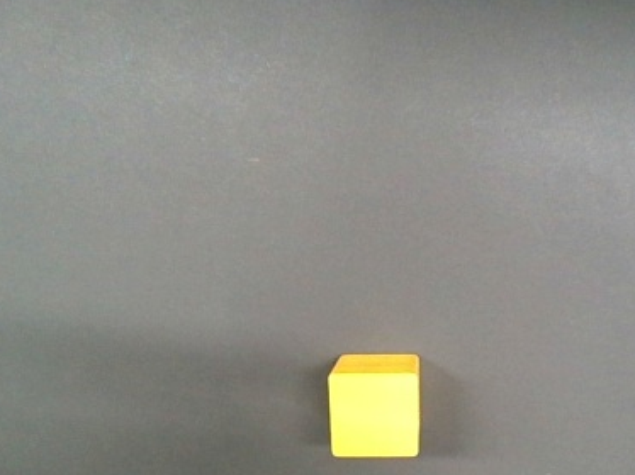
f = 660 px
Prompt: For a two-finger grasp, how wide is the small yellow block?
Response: About 5.0 cm, judging by the image.

